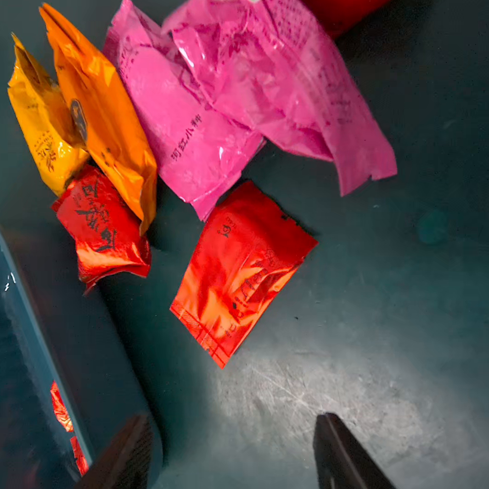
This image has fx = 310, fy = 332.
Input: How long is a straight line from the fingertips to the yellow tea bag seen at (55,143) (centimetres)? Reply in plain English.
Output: Around 20.7 cm to the yellow tea bag seen at (55,143).
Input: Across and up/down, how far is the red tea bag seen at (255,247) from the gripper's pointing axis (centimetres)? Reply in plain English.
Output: To line the gripper up with the red tea bag seen at (255,247) in its own frame, it should move 2.1 cm right and 2.1 cm up.
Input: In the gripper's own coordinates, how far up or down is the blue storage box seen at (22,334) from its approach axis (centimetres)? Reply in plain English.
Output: The gripper's vertical error to the blue storage box seen at (22,334), expressed in its own frame, is 12.3 cm down.
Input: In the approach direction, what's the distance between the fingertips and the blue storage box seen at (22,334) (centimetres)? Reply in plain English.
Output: Something like 20.1 cm.
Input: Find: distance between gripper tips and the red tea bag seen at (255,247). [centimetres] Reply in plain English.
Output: Around 9.7 cm to the red tea bag seen at (255,247).
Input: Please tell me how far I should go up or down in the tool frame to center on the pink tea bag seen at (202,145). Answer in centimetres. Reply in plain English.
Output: The up/down offset of the pink tea bag seen at (202,145) from the tool axis, in the gripper frame, is 6.7 cm up.
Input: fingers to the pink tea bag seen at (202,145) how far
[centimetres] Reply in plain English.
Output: About 13.6 cm from the pink tea bag seen at (202,145).
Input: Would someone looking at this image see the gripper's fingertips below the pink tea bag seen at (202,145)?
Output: Yes.
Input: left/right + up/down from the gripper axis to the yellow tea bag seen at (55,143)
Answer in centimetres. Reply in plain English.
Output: To line the gripper up with the yellow tea bag seen at (55,143) in its own frame, it should move 11.2 cm left and 6.2 cm up.
